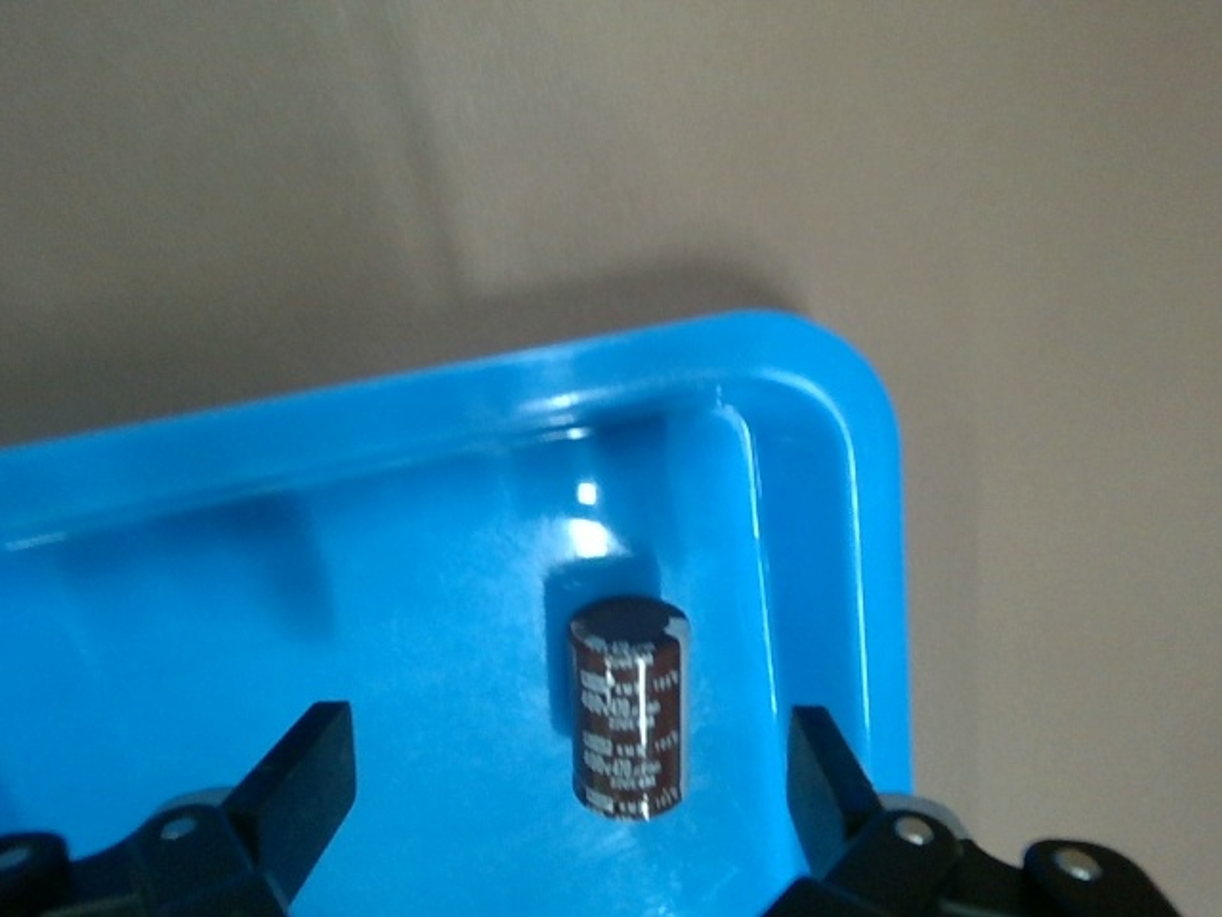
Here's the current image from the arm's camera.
The depth of the dark brown capacitor @ x=631, y=713 is 0.17 m.
Taking its longest dimension, the dark brown capacitor @ x=631, y=713 measures about 0.05 m.
